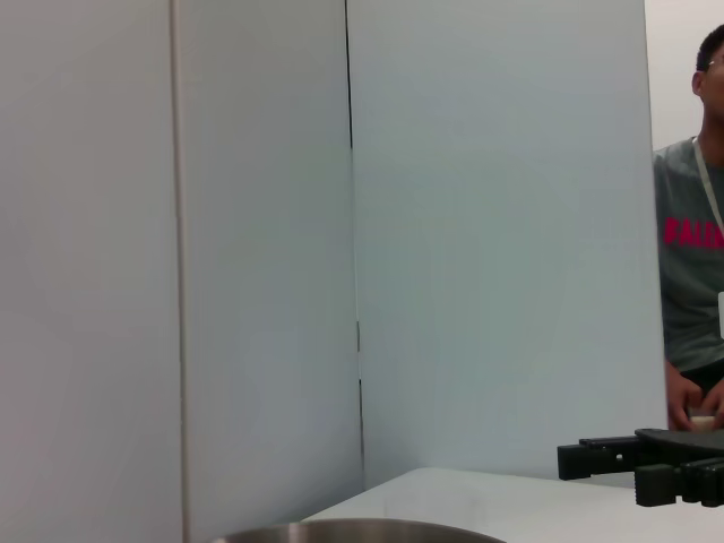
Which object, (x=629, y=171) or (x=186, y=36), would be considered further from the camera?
(x=629, y=171)

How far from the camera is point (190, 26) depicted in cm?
65.1

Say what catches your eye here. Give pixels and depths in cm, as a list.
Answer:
- grey shirt (690, 260): 114.0 cm

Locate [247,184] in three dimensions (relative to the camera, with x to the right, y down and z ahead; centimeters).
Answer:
(-11.2, -9.4, 72.1)

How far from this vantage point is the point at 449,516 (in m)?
0.708

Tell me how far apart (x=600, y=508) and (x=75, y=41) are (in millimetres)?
657

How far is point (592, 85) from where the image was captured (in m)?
0.849

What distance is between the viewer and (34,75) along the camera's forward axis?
1.597 ft

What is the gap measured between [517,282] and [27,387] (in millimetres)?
590

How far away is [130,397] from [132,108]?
237 millimetres

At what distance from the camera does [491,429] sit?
0.877 metres

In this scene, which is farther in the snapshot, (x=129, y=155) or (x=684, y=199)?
(x=684, y=199)

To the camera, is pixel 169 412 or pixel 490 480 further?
pixel 490 480

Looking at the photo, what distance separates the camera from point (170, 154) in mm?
611

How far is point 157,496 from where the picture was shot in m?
0.575

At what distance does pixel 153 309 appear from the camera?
581 mm

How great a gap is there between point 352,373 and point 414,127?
34.9 cm

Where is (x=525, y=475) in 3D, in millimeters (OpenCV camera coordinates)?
(210, 248, 853)
